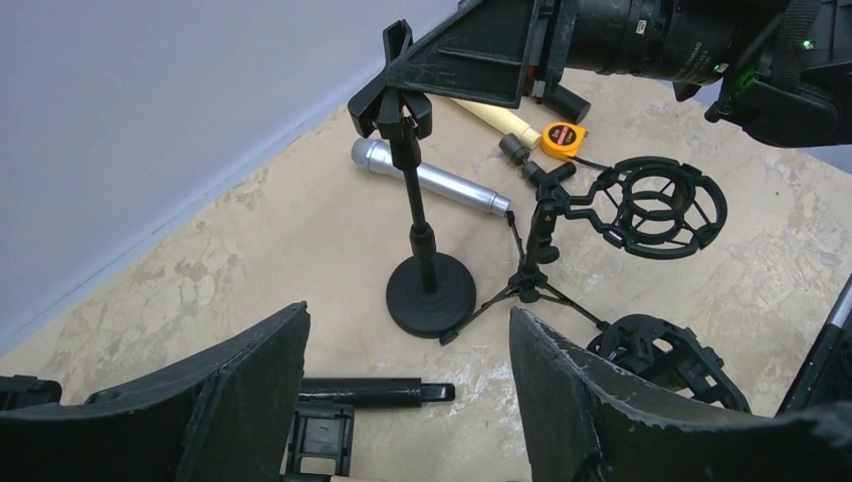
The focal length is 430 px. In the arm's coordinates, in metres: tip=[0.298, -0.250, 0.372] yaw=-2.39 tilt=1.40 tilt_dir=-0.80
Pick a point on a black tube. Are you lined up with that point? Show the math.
Black tube: pixel (359, 392)
Spot straight below the gripper: (449, 446)
Gap right in the image ≈ -0.093 m
Gap up in the image ≈ 0.049 m
Image right, in the arm's axes = (cos(yaw), sin(yaw)) = (cos(-2.39), sin(-2.39)) = (-0.731, -0.683)
Image up, in the arm's axes = (-sin(yaw), cos(yaw)) = (0.683, -0.731)
Move = gap right * image right + gap up * image up = -0.093 * (-0.731, -0.683) + 0.049 * (0.683, -0.731) = (0.101, 0.028) m
New position = tip + move = (0.298, -0.250) + (0.101, 0.028) = (0.399, -0.222) m
Distance to move = sqrt(0.101^2 + 0.028^2) = 0.105 m
Lined up (within 0.02 m)? 0.105 >= 0.02, so no
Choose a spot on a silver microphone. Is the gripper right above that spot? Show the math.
Silver microphone: pixel (442, 183)
Spot straight below the gripper: (449, 446)
Gap right in the image ≈ -0.002 m
Gap up in the image ≈ 0.320 m
Image right, in the arm's axes = (cos(yaw), sin(yaw)) = (cos(-2.39), sin(-2.39)) = (-0.731, -0.683)
Image up, in the arm's axes = (-sin(yaw), cos(yaw)) = (0.683, -0.731)
Move = gap right * image right + gap up * image up = -0.002 * (-0.731, -0.683) + 0.320 * (0.683, -0.731) = (0.220, -0.233) m
New position = tip + move = (0.298, -0.250) + (0.220, -0.233) = (0.518, -0.483) m
Distance to move = sqrt(0.220^2 + (-0.233)^2) = 0.320 m
Lined up (within 0.02 m)? 0.320 >= 0.02, so no
